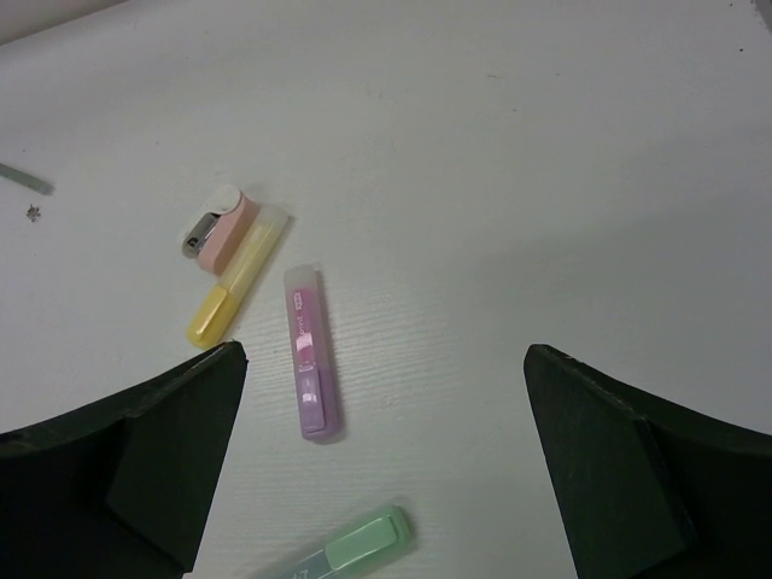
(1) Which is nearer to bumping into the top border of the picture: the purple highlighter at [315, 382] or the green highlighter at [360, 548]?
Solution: The purple highlighter.
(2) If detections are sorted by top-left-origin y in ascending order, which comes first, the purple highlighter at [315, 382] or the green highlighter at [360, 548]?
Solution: The purple highlighter.
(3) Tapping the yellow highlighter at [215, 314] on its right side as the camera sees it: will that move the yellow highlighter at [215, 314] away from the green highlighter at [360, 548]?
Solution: Yes.
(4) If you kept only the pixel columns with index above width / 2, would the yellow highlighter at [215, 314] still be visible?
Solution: No.
